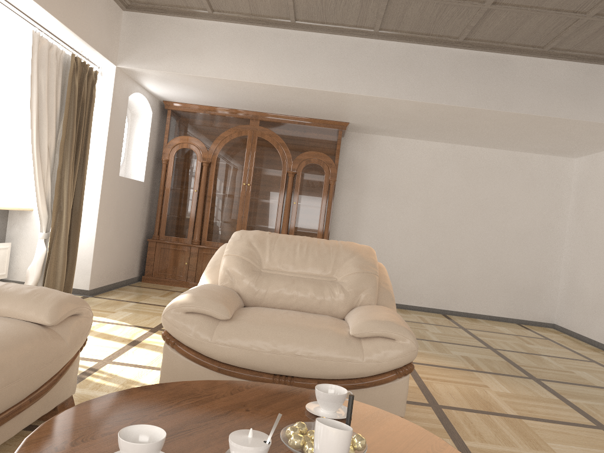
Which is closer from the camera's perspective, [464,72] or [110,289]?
[464,72]

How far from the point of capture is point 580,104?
16.6 ft

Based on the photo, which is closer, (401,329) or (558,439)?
(401,329)

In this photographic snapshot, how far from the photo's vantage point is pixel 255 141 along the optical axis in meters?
6.59

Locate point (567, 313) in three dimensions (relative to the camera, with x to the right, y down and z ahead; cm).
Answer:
(341, 112, 673)

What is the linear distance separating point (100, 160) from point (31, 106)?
110 centimetres

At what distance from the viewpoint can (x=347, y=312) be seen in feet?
10.2

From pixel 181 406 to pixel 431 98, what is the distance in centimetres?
427

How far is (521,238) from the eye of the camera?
277 inches

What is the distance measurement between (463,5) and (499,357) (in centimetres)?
305

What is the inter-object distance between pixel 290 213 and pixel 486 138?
259 centimetres

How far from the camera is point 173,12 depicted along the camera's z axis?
16.7 ft

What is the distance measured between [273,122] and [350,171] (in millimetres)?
1271

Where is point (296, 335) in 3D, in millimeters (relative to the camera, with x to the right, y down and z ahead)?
(-28, 545, 2605)

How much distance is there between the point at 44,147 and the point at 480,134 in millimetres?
4690

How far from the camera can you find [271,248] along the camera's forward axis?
326 centimetres

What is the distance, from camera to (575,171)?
697 centimetres

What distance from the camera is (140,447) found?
3.68 ft

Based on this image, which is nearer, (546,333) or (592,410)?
(592,410)

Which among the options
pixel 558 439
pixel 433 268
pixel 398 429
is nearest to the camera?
pixel 398 429

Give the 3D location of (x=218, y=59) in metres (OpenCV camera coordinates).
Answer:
(-0.82, -1.65, 5.15)

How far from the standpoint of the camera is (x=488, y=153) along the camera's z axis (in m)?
7.06

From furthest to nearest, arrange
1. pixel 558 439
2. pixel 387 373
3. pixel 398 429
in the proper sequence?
1. pixel 558 439
2. pixel 387 373
3. pixel 398 429
